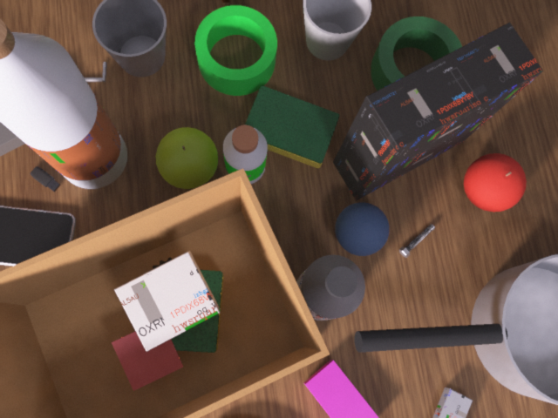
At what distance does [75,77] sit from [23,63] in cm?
5.6

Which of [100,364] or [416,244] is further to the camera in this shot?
[416,244]

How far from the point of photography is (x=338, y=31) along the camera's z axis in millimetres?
793

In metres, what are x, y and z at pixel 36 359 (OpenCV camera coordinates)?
(-0.279, 0.173, 0.651)

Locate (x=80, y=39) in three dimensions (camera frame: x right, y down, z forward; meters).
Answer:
(-0.270, -0.231, 0.772)

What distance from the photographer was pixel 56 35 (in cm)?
77.2

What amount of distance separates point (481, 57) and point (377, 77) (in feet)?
0.706

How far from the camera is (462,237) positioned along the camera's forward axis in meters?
0.743

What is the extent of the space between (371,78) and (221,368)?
434 mm

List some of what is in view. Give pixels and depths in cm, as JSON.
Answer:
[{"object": "cup", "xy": [132, 34], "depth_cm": 76.8}, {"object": "sponge", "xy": [293, 125], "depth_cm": 73.3}, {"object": "box", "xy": [167, 300], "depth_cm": 58.8}]

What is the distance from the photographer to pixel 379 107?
543 millimetres

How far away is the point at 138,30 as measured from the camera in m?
0.765

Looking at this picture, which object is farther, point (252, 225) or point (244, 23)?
point (244, 23)

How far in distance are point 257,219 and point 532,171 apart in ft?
1.359

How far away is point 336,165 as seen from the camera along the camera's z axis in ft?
2.436

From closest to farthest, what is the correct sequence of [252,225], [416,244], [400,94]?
1. [400,94]
2. [252,225]
3. [416,244]

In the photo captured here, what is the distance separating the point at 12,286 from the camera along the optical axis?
58.3 cm

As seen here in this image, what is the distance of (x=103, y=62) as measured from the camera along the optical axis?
30.20 inches
